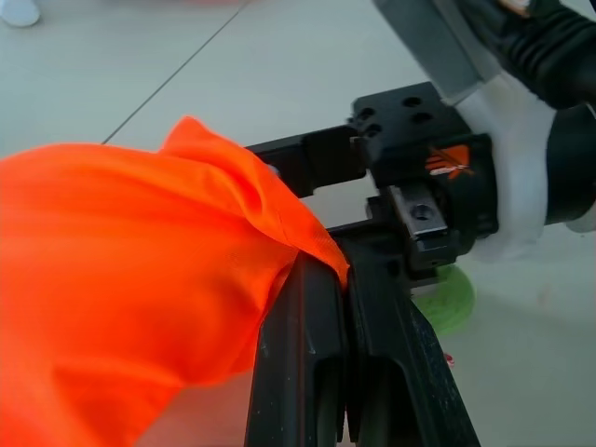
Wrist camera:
- How long would a straight line from the spot at pixel (319, 304) to the spot at pixel (77, 360) be? [centimeters] Format: JSON
- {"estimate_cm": 6.2}
- Out of the spot at pixel (387, 304) and the spot at pixel (494, 175), which one is the farther away? Format: JSON
- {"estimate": "spot at pixel (494, 175)"}
- what is distance of the spot at pixel (493, 187) to the camera
[centimeters] Format: JSON
- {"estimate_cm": 10.5}
- At what distance from the camera does the spot at pixel (319, 304) appear? [centimeters] Format: JSON
- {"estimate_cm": 6.9}
- Give the 3D distance separating the spot at pixel (208, 246) and the spot at pixel (492, 80). [centimeters] Format: JSON
- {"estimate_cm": 8.6}
- Could you estimate how far the spot at pixel (208, 246) is from the camera? [centimeters] Format: JSON
- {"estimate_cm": 9.4}
